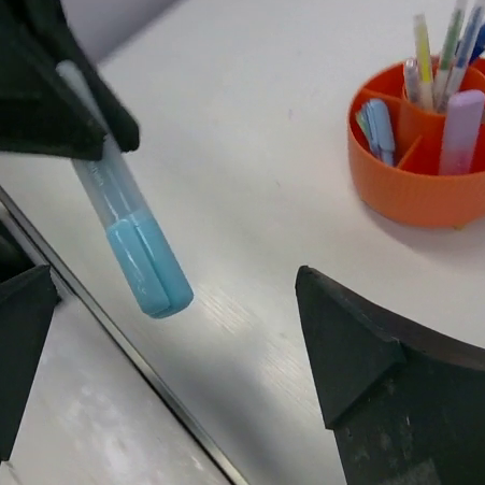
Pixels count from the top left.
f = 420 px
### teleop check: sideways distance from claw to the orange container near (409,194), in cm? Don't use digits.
nineteen centimetres to the right

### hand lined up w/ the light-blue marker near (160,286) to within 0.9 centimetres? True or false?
false

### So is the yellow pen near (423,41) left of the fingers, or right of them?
right

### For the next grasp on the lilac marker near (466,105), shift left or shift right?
right

